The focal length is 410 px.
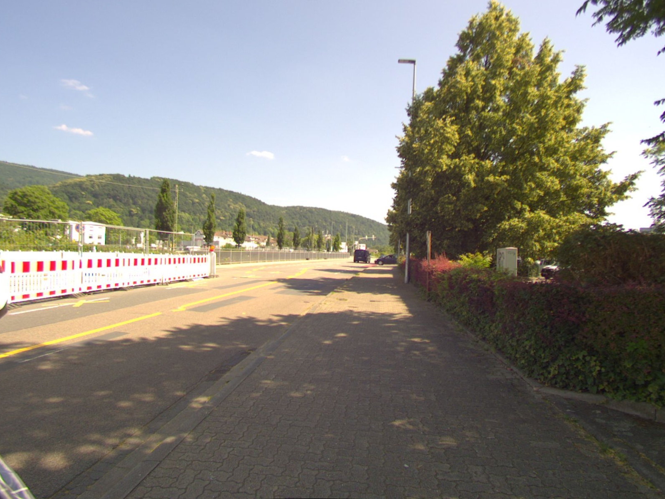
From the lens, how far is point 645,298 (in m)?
3.86

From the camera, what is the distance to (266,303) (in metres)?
11.6

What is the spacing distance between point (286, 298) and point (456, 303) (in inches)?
238

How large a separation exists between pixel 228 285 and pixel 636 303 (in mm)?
14135

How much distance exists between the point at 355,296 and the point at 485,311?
749 centimetres

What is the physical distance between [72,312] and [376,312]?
6795 mm

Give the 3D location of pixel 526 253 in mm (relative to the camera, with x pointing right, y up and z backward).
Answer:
(6373, -112, -13953)

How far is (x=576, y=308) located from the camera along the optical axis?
428cm

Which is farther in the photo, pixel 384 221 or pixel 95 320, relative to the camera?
pixel 384 221

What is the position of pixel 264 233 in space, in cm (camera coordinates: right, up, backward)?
(-838, 184, -5027)

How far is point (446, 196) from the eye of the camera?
53.7 ft

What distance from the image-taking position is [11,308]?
18.8 feet

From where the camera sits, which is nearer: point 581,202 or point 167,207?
point 581,202

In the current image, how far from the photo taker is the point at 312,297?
46.7 feet

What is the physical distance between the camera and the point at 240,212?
43.4 m

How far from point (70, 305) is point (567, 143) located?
15.3 metres

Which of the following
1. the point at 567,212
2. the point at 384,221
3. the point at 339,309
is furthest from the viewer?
the point at 384,221

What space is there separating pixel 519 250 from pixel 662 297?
28.9ft

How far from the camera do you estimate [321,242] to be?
255 ft

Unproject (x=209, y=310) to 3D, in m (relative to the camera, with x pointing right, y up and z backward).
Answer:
(-2.95, -1.41, -9.78)

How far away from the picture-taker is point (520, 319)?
5.23 metres

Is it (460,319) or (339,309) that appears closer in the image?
(460,319)

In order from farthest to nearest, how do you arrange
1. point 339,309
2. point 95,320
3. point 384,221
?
point 384,221
point 339,309
point 95,320
